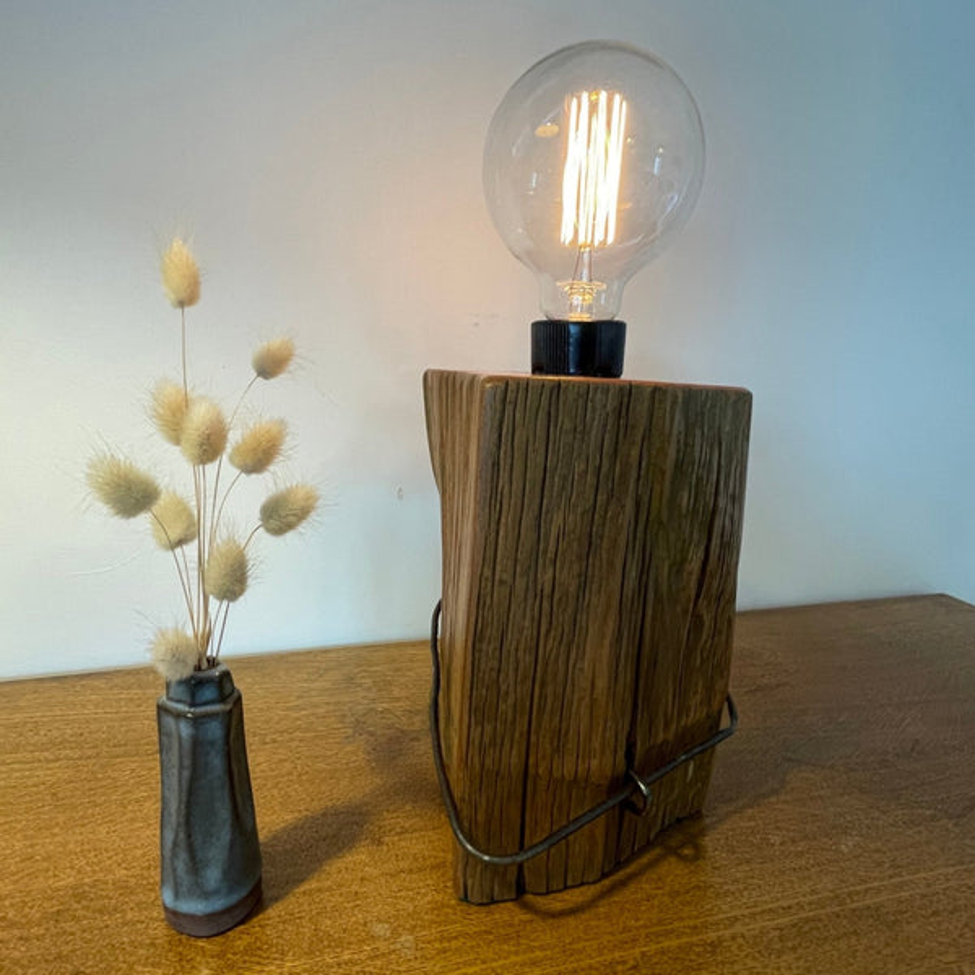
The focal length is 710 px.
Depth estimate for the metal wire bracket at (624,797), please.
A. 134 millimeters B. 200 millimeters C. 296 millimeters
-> C
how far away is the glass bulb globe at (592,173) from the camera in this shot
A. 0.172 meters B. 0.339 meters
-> B
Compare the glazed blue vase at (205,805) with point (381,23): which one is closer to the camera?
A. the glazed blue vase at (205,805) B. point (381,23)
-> A
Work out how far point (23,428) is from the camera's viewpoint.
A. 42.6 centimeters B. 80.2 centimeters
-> A
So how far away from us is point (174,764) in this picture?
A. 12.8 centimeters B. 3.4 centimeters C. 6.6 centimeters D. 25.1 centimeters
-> D
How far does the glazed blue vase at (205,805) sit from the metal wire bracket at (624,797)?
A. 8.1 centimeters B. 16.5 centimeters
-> B
